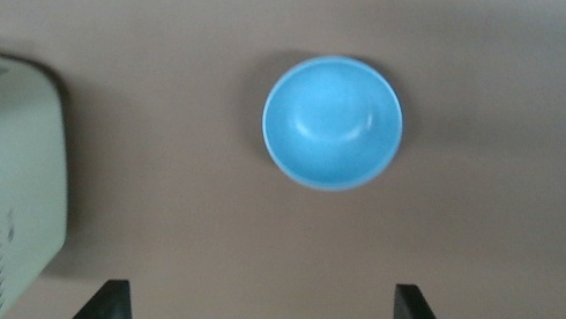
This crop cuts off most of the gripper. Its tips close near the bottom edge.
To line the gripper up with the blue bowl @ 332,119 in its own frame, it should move 5.3 cm right and 5.5 cm up.
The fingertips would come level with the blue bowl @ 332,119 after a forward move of 32.0 cm.
